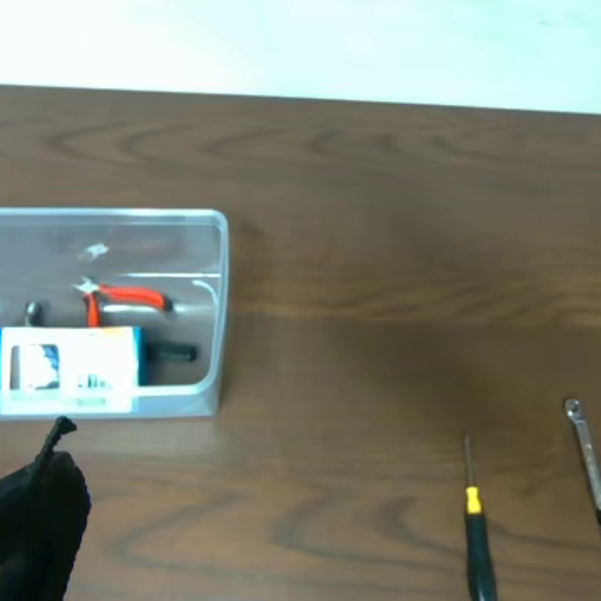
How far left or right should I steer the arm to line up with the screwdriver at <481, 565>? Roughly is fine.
Right: 116 millimetres
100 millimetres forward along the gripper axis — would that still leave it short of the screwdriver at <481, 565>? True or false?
True
